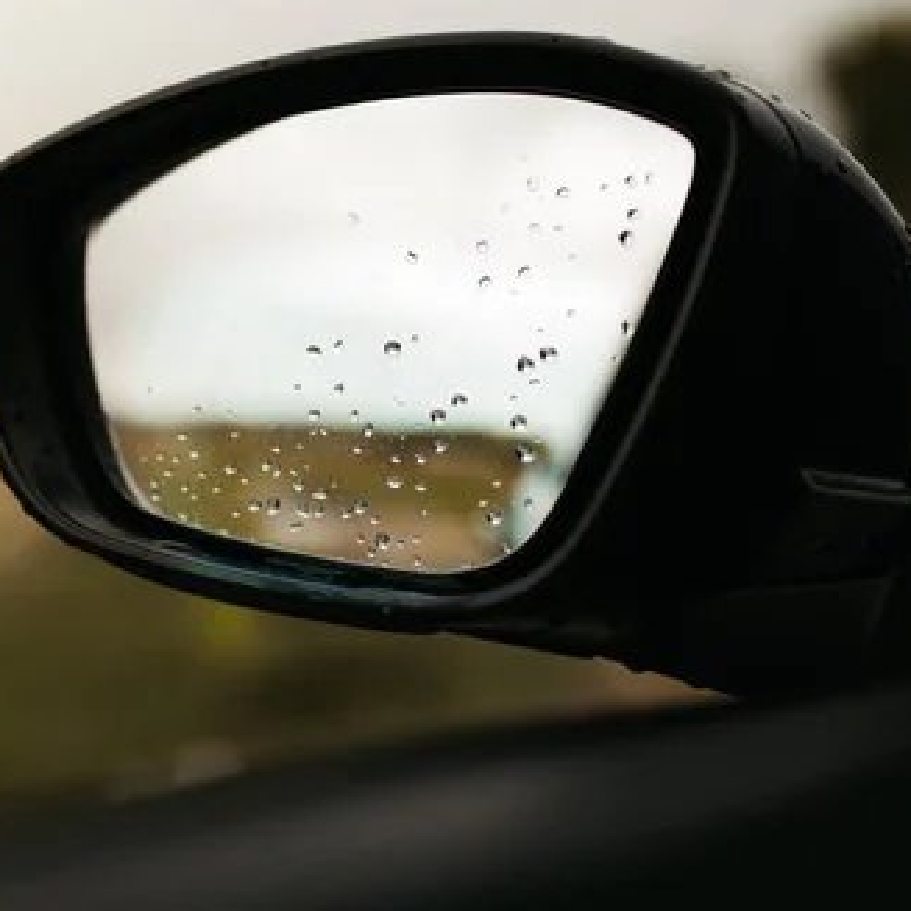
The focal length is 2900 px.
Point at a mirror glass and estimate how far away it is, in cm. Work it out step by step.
Pixel: (383, 321)
Edge pixels: (115, 427), (689, 182)
Apparent span = sqrt((689 - 115)^2 + (427 - 182)^2) = 624 px
Physical span: about 16.7 cm
Distance from the camera = focal length * physical span / apparent span = 2900 * 16.7 / 624 = 77.6 cm
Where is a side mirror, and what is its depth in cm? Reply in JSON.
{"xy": [466, 352], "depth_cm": 76.0}
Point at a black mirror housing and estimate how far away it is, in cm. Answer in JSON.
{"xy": [675, 444], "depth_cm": 67.0}
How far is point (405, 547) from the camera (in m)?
0.75
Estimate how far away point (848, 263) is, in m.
0.69
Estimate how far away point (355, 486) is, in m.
0.78
